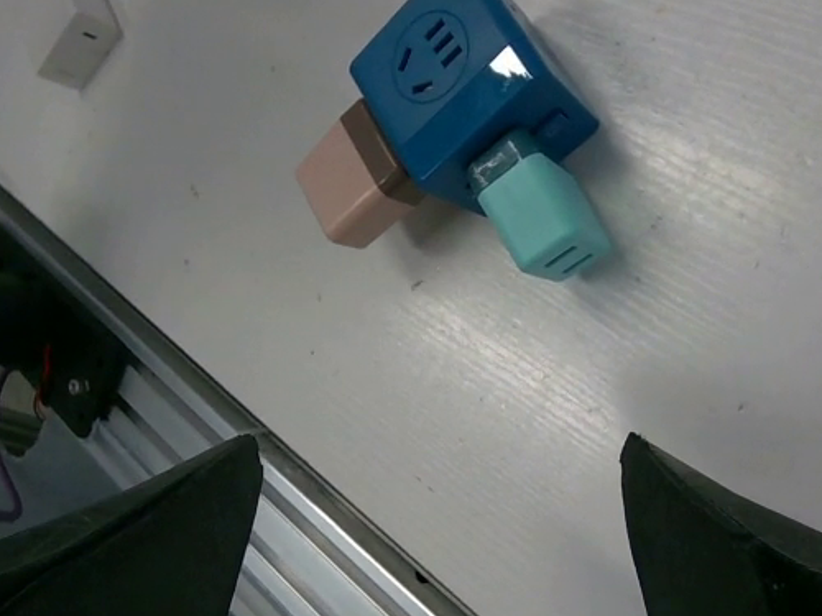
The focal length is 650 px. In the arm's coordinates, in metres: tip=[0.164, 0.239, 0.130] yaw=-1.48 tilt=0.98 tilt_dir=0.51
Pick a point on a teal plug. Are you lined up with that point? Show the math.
Teal plug: pixel (533, 201)
Going straight down, the gripper lands at: (609, 416)
Gap right in the picture: about -0.009 m
Gap up in the picture: about 0.074 m
Picture right, in the arm's axes = (cos(yaw), sin(yaw)) = (cos(-1.48), sin(-1.48)) = (0.091, -0.996)
Picture up, in the arm's axes = (-sin(yaw), cos(yaw)) = (0.996, 0.091)
Move = gap right * picture right + gap up * picture up = -0.009 * (0.091, -0.996) + 0.074 * (0.996, 0.091) = (0.073, 0.016) m
New position = tip + move = (0.164, 0.239) + (0.073, 0.016) = (0.237, 0.255) m
Distance to move = sqrt(0.073^2 + 0.016^2) = 0.075 m
Lined up (within 0.02 m)? 0.075 >= 0.02, so no
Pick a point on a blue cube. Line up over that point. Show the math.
Blue cube: pixel (456, 74)
Going straight down, the gripper lands at: (609, 416)
Gap right in the picture: about -0.032 m
Gap up in the picture: about 0.117 m
Picture right, in the arm's axes = (cos(yaw), sin(yaw)) = (cos(-1.48), sin(-1.48)) = (0.091, -0.996)
Picture up, in the arm's axes = (-sin(yaw), cos(yaw)) = (0.996, 0.091)
Move = gap right * picture right + gap up * picture up = -0.032 * (0.091, -0.996) + 0.117 * (0.996, 0.091) = (0.114, 0.043) m
New position = tip + move = (0.164, 0.239) + (0.114, 0.043) = (0.278, 0.282) m
Distance to move = sqrt(0.114^2 + 0.043^2) = 0.122 m
Lined up before the move (within 0.02 m)? 0.122 >= 0.02, so no
